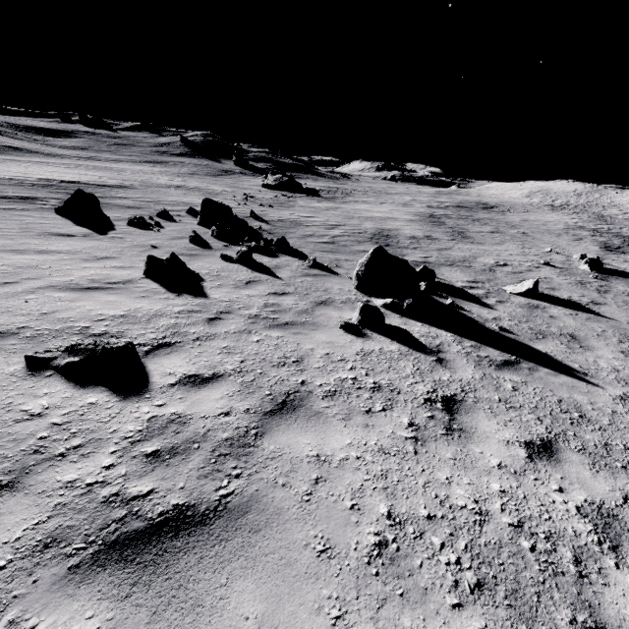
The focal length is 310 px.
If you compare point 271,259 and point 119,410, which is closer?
point 119,410

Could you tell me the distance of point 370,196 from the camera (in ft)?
161

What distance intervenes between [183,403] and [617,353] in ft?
29.8

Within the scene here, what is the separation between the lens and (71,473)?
245cm

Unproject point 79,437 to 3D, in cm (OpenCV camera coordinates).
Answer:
(-209, 109, 279)

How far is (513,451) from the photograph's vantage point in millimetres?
3510

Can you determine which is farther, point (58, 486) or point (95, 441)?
point (95, 441)

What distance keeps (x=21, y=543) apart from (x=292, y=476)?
5.93ft

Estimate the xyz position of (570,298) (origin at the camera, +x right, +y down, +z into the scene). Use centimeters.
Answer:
(903, -57, 1109)

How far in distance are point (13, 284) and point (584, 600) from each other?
8919 millimetres

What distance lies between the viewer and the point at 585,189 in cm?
6844

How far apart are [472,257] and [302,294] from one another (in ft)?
39.2

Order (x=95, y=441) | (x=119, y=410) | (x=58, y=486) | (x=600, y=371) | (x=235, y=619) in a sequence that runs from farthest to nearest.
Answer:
1. (x=600, y=371)
2. (x=119, y=410)
3. (x=95, y=441)
4. (x=58, y=486)
5. (x=235, y=619)

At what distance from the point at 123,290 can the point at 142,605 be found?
237 inches

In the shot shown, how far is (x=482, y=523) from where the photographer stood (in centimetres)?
258

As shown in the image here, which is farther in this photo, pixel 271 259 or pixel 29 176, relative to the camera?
pixel 29 176

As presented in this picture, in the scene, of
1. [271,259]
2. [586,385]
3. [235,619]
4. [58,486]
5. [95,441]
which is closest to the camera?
[235,619]

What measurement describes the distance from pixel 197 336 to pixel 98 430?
2.26 meters

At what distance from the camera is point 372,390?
4277 mm

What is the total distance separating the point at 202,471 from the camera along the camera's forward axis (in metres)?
2.65

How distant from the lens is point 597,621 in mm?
2031

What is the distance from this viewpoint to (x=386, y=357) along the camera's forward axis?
5.32m

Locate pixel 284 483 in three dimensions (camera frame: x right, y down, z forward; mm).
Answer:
(-253, 1423, 2654)
